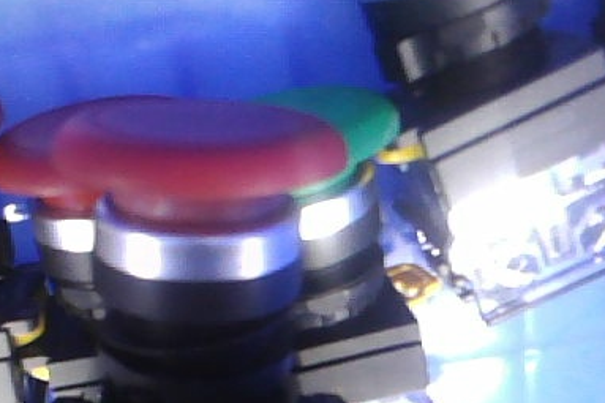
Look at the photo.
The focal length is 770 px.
distance from the red button @ (199,150) to the green cap @ (357,119)?
About 4.4 cm

What is the maximum extent of the red button?
About 3.7 cm

How far back from the lens is the green cap?
About 12.5 cm

